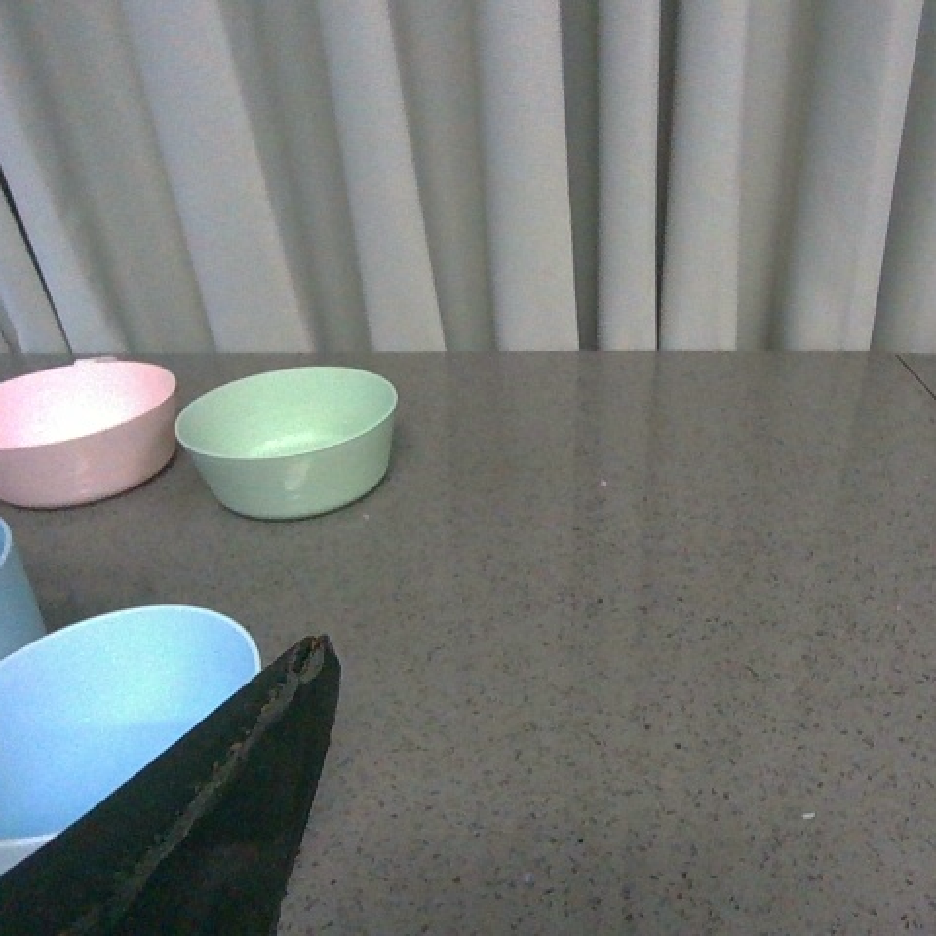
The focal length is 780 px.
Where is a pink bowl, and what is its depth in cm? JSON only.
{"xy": [26, 428], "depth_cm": 46.6}
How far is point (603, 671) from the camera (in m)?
0.313
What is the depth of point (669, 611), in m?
0.345
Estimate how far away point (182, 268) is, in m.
0.626
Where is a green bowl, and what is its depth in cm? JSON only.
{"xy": [242, 439], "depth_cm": 46.4}
